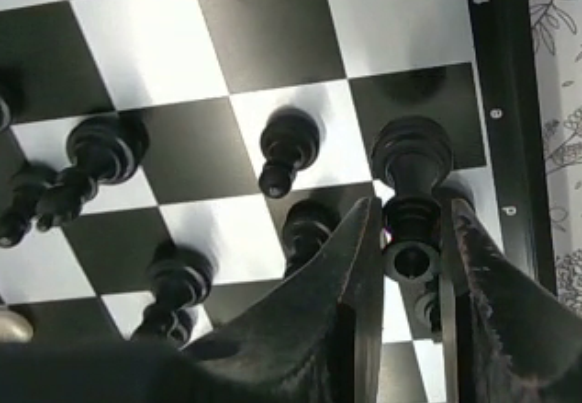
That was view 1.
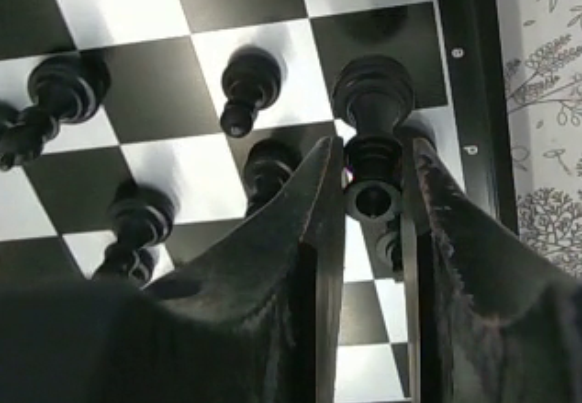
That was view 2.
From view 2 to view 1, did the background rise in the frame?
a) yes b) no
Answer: b
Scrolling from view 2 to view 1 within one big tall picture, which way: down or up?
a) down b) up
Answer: b
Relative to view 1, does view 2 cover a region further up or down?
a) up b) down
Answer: b
